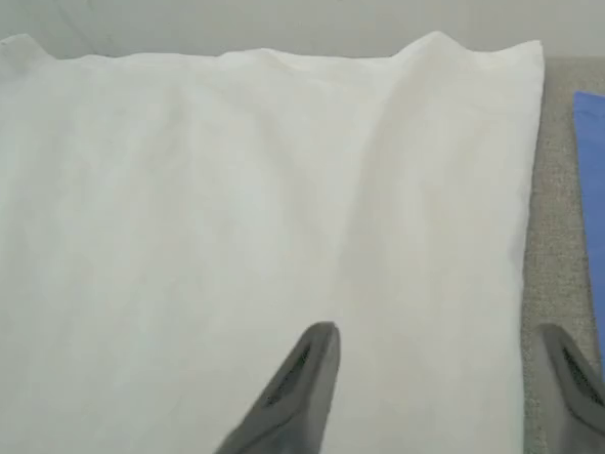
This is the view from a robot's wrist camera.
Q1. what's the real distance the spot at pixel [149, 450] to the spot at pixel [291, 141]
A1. 5.4 inches

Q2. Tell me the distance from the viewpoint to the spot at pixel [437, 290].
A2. 5.7 inches

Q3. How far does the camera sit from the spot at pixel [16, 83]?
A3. 13.3 inches

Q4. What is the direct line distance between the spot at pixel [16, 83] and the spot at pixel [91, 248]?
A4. 7.4 inches

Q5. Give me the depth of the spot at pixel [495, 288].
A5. 5.5 inches

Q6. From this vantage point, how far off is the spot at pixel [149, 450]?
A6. 5.1 inches

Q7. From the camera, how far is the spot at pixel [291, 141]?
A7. 9.0 inches

